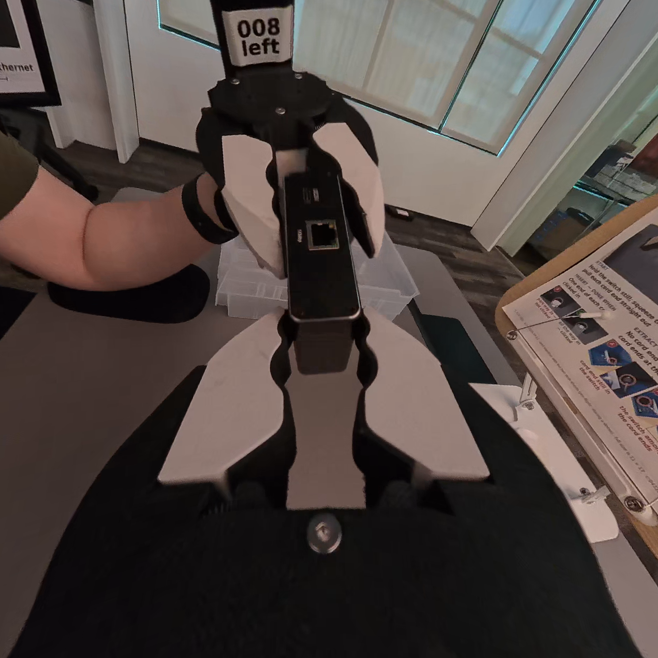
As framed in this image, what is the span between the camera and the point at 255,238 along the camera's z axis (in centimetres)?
14.0

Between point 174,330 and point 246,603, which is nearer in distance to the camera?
point 246,603

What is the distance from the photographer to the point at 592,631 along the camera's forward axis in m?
0.04

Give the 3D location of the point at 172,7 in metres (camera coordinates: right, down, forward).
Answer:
(-1.008, -2.069, 1.884)

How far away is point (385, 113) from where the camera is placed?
2.46 metres

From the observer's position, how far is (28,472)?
0.25 m

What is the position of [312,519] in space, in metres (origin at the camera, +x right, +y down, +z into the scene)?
(-0.003, 0.034, 0.052)

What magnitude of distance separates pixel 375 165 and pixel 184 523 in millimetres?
172

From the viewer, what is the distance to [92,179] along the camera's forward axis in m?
1.83

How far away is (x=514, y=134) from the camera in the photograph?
9.060 ft

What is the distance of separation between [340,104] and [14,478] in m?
0.39

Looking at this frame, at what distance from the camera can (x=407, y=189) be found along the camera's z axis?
2964 millimetres

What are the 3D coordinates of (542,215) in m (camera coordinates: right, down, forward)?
(2.169, -1.158, 2.993)

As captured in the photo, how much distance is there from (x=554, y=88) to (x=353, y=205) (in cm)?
366.1

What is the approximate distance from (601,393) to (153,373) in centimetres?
48.7

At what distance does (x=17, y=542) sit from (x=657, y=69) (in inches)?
157.27

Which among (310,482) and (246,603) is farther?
(310,482)

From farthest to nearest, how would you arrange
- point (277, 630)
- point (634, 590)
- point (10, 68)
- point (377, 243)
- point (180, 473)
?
point (10, 68)
point (634, 590)
point (377, 243)
point (180, 473)
point (277, 630)

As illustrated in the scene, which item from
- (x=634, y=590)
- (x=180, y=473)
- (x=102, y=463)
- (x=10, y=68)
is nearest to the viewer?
(x=180, y=473)

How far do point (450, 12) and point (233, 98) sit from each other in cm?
308.6

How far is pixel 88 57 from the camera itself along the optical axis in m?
1.82

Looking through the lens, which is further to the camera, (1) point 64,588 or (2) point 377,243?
(2) point 377,243

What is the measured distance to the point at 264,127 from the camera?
16.9cm
